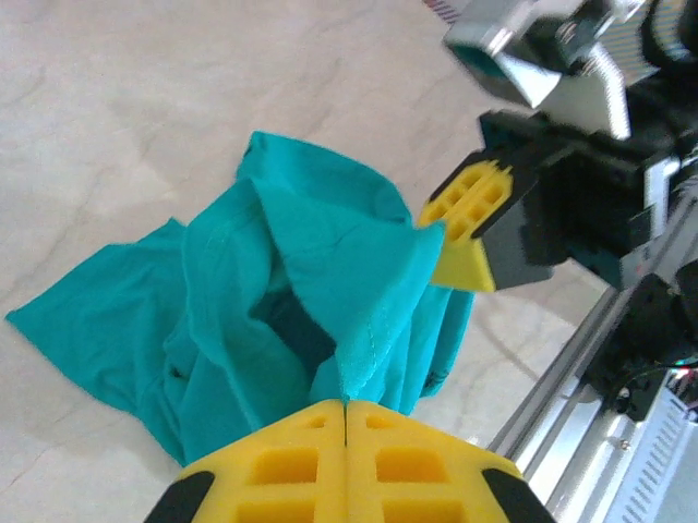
distance camera the spot at pixel (482, 403)
I need it in meters. Tell me briefly.
It's 0.403 m away.
What's the camera's distance to the spot at pixel (541, 207), in meters? Tell me briefly.
I'd say 0.193 m.
Give an estimate of the distance between the spot at pixel (541, 207) and the spot at pixel (413, 143). I need it in meters. Tell me briefly.
About 0.374 m apart.
Distance from camera to the spot at pixel (603, 355) minus distance to the spot at pixel (213, 440): what is it, in meters? Tell me briefly.
The spot at pixel (603, 355) is farther by 0.168 m.
From where this photo was taken, how far away is the spot at pixel (49, 208), in meters? Tell me briefly.
Somewhere near 0.383 m.
